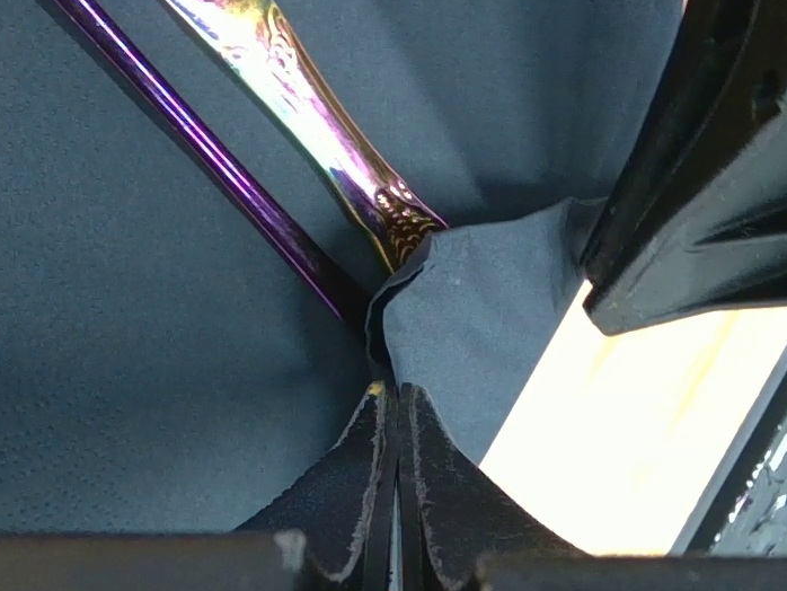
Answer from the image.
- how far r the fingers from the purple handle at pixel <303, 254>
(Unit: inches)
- 1.4 inches
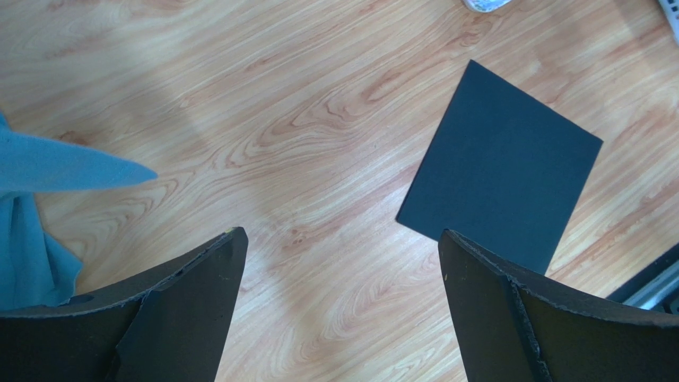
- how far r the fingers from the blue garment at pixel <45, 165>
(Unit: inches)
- 5.7 inches
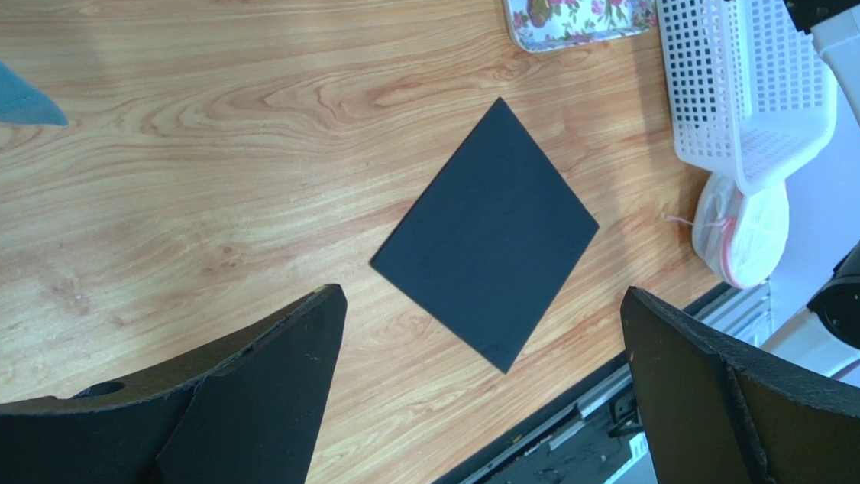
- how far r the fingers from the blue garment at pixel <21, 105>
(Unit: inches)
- 7.4 inches
